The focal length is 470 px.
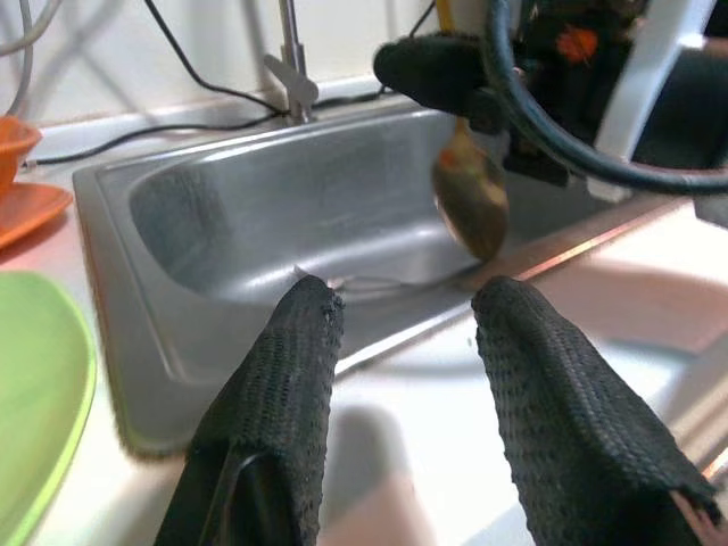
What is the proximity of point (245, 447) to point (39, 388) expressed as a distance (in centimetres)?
15.0

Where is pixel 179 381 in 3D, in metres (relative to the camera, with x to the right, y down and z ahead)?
(-0.070, 0.040, 0.171)

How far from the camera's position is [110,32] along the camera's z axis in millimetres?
493

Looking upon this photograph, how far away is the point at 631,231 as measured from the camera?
248 millimetres

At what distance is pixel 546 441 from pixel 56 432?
15.0 cm

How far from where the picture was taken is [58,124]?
50.1 centimetres

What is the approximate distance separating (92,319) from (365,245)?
44.4 cm

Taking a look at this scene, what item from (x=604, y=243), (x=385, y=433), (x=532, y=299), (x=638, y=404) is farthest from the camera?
(x=604, y=243)

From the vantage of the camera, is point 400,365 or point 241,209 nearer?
point 400,365

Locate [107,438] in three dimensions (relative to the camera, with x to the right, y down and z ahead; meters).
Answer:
(-0.085, 0.053, 0.150)

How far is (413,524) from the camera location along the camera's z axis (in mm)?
124

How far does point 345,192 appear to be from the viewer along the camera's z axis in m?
0.605

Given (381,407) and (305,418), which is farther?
(381,407)

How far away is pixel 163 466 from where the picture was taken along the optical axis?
0.461ft

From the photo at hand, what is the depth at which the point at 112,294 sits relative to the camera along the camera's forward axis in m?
0.235

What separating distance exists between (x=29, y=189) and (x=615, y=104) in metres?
0.400

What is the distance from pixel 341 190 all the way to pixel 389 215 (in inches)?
3.45

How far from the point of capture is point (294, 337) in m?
0.076

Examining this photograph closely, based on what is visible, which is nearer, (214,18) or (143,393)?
(143,393)

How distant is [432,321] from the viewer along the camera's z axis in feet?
0.622

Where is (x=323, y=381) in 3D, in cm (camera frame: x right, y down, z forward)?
(-0.7, 1.7, 7.4)

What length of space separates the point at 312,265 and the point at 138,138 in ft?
0.834

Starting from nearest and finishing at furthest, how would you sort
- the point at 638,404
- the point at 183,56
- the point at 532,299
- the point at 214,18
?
the point at 638,404
the point at 532,299
the point at 183,56
the point at 214,18
